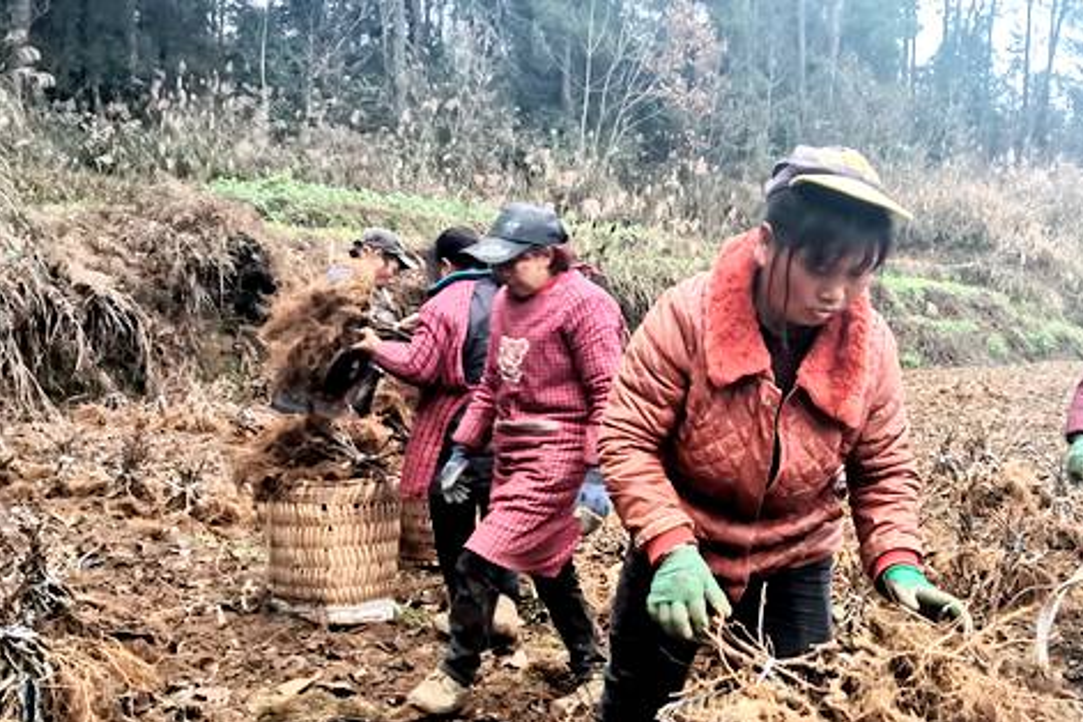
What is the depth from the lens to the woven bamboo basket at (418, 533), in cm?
510.5
